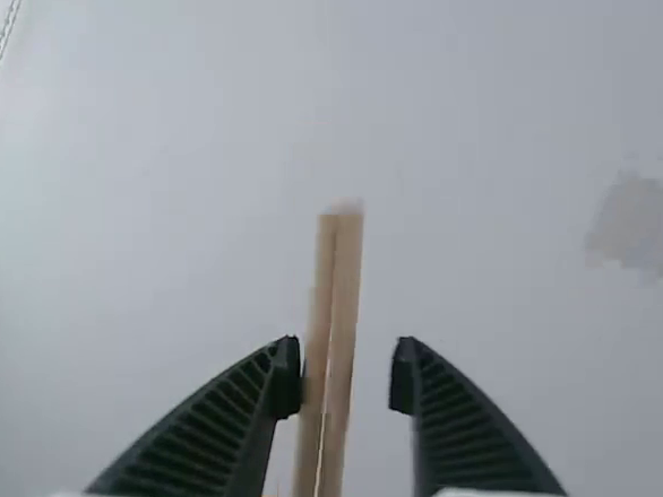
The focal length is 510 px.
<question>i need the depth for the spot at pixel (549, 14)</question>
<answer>Roughly 32.1 cm from the viewpoint.</answer>
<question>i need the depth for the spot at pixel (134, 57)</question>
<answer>Roughly 39.9 cm from the viewpoint.</answer>
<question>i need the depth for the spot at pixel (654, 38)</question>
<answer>Roughly 30.3 cm from the viewpoint.</answer>
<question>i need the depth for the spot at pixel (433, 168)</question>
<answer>Roughly 33.3 cm from the viewpoint.</answer>
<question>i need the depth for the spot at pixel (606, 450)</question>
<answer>Roughly 29.7 cm from the viewpoint.</answer>
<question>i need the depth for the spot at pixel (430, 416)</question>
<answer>Roughly 9.5 cm from the viewpoint.</answer>
